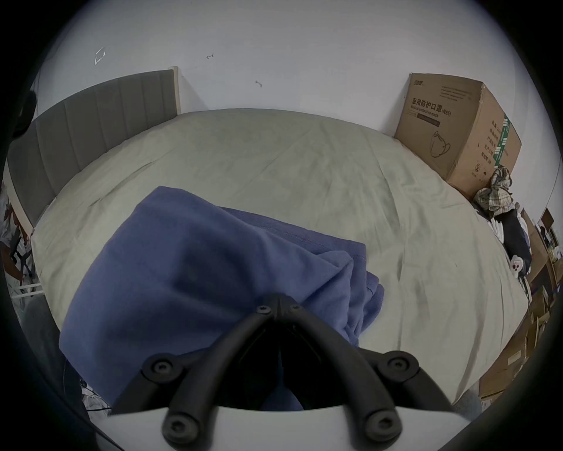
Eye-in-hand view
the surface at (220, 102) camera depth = 851 mm.
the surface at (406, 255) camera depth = 166 mm.
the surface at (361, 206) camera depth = 222 mm.
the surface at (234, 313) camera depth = 105 mm.
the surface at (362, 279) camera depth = 125 mm.
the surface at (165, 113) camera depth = 722 mm.
